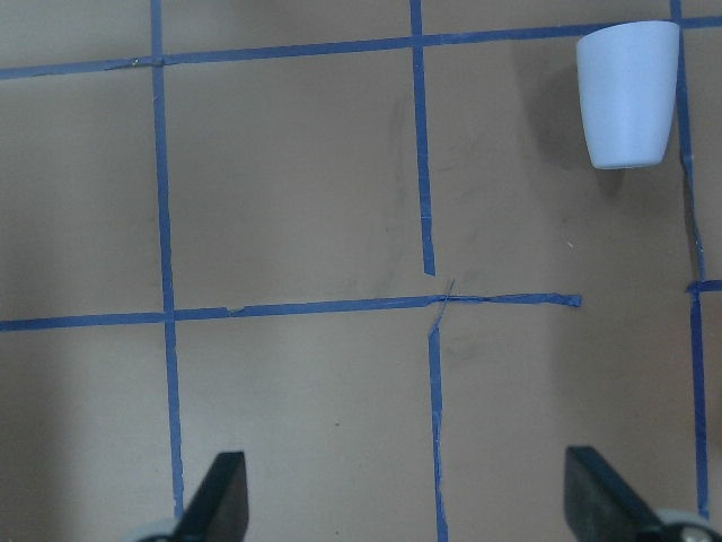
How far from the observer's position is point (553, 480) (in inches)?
18.68

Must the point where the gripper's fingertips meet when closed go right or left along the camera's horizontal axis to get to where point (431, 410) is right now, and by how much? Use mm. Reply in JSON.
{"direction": "right", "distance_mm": 51}

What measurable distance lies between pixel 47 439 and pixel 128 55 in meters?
0.37

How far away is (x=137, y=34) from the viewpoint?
48.5cm

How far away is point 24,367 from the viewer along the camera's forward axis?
1.612ft

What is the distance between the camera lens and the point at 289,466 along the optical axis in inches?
19.01

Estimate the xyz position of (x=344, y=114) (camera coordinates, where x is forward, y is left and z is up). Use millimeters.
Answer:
(479, 16, 144)

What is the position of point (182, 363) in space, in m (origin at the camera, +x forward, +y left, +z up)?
(0.486, 0.167, -0.084)

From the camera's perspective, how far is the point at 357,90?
479mm

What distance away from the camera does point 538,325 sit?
474mm

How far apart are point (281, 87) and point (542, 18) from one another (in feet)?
0.80

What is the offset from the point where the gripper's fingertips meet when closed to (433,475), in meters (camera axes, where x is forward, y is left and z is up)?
(0.318, -0.053, -0.128)

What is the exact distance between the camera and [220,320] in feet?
1.59

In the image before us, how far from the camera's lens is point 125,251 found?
487 mm

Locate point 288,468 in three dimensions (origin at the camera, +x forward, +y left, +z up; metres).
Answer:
(0.483, 0.069, -0.180)

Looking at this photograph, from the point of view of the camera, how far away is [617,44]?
1.334 ft

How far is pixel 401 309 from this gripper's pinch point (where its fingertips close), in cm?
32.0

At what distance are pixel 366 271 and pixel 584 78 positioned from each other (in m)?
0.24

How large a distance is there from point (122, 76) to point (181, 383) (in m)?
0.29

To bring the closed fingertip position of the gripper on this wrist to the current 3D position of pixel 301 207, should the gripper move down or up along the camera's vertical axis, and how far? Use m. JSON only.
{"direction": "up", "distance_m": 0.118}

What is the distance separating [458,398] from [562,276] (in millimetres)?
145

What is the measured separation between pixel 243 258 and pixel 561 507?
36.9 centimetres
